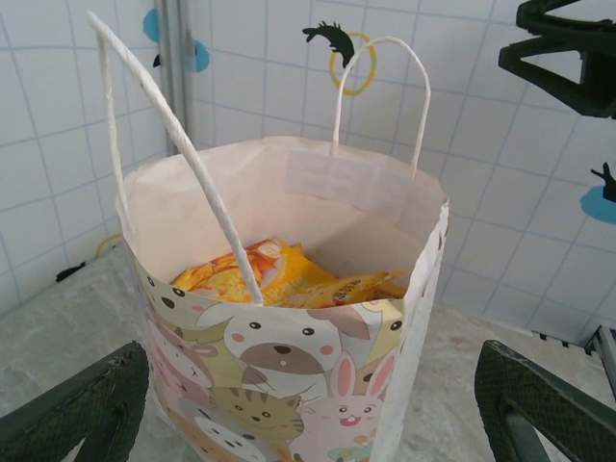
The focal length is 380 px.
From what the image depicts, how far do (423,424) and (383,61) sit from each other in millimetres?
447

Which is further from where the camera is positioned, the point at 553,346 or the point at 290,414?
the point at 553,346

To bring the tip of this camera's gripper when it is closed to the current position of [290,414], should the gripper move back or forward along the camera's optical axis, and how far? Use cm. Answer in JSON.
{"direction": "forward", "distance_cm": 8.4}

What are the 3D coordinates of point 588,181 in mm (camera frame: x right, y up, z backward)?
(360, 66, -476)

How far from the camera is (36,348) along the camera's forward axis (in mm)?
419

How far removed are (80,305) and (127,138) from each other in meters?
0.26

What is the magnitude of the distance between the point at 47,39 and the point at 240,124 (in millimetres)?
277

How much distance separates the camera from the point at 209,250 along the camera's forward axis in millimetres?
309

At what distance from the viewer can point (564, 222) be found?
1.670 ft

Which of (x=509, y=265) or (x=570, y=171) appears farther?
(x=509, y=265)

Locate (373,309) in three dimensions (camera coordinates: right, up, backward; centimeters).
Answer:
(2.7, -3.0, -14.9)

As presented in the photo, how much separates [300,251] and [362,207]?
7.3 cm

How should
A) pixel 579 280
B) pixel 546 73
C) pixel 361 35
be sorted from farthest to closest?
pixel 579 280 → pixel 361 35 → pixel 546 73

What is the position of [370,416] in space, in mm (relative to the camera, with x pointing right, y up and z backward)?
(31, -90, -183)

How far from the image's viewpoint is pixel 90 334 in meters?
0.45

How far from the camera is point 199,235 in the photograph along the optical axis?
0.29 m

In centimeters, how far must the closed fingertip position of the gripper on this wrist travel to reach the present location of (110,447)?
4.8

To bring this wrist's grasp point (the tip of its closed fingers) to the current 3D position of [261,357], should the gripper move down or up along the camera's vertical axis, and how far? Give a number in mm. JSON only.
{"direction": "down", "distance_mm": 20}

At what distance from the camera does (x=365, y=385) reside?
168 mm

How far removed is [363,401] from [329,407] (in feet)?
0.05

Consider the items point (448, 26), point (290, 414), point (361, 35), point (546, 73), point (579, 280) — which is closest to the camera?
point (290, 414)

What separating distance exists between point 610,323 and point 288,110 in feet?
1.90

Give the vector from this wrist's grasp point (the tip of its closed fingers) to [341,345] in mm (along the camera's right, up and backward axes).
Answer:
(12, -12, -55)

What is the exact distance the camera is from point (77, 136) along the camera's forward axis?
50.4 centimetres

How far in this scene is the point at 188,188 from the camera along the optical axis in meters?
0.26

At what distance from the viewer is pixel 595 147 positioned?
457mm

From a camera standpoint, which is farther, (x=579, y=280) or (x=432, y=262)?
(x=579, y=280)
